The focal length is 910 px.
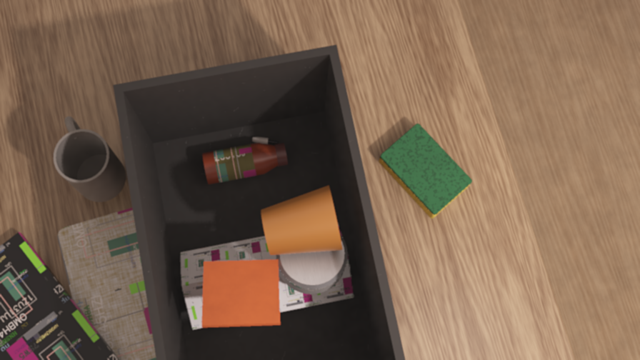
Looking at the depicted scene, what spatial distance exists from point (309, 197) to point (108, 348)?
35.1 centimetres

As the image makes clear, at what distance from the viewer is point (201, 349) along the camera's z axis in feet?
3.895

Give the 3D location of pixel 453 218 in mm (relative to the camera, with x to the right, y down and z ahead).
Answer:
(181, 53, 1240)

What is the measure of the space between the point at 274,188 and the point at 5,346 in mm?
402

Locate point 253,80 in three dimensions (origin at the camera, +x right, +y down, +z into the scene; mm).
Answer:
(-79, -119, 1089)

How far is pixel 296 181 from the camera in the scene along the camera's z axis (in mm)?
1242

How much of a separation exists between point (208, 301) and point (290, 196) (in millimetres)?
248

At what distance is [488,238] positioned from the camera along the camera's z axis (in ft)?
4.053

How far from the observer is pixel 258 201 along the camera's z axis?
1235mm

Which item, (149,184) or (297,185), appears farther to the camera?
(297,185)

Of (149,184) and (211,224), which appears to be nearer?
(149,184)

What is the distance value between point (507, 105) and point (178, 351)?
4.587ft

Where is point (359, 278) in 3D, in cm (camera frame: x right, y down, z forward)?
(5.3, 13.0, 121.4)

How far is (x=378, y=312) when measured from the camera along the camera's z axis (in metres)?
1.063

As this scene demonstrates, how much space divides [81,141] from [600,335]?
1432mm

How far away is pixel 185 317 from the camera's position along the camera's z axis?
119.6 cm

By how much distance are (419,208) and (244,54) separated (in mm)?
327

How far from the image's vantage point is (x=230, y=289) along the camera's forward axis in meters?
1.046

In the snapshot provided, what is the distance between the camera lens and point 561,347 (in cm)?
120.4

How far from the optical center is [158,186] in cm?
122.2
